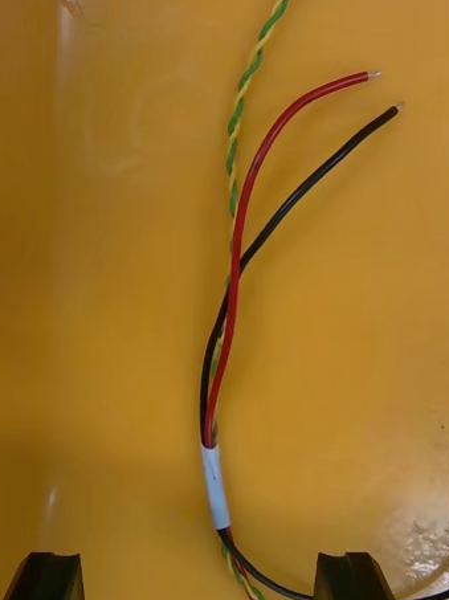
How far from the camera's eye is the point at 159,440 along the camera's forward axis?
0.135 m

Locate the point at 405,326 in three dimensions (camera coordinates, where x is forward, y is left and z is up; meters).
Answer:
(0.125, -0.043, -0.006)

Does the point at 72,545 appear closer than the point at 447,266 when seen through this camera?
No

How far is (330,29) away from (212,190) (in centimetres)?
4.0

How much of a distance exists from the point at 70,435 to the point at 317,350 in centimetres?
6.8

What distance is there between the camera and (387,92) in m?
0.112

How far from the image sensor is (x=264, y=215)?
4.71 inches

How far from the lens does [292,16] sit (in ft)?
0.357

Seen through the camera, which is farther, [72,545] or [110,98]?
[72,545]

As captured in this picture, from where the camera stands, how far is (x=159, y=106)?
0.114 m

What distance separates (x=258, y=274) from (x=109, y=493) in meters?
0.073

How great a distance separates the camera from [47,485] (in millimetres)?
141

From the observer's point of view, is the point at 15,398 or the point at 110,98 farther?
the point at 15,398

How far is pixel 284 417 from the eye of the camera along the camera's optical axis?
0.433 feet

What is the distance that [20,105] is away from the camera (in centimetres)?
11.6

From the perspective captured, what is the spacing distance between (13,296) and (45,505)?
6.1cm

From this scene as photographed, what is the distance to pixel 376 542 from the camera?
0.140m

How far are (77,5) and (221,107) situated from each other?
37 mm

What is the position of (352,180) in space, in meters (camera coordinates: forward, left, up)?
(0.117, -0.028, 0.026)

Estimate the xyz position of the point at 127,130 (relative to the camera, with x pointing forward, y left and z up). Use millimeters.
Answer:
(116, 22, 38)
